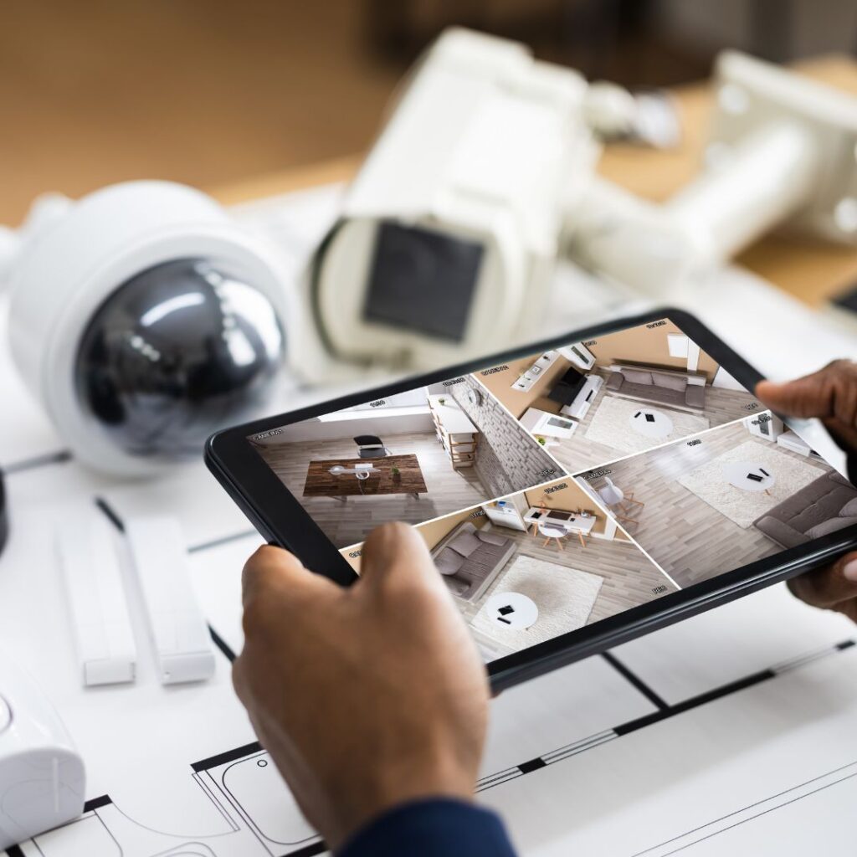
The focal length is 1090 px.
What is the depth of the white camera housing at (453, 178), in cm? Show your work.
Endpoints: (521, 46), (368, 367)
Real size ≈ 23.5 cm
Size in pixels = √((521 − 368)² + (367 − 46)²) = 356 px
Distance = focal length × real size / size in pixels = 1090 × 23.5 / 356 = 72.0 cm
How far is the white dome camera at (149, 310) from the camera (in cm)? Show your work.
Endpoints: (147, 181), (147, 476)
Real size ≈ 16.3 cm
Size in pixels = 476 − 181 = 295 px
Distance = focal length × real size / size in pixels = 1090 × 16.3 / 295 = 60.2 cm
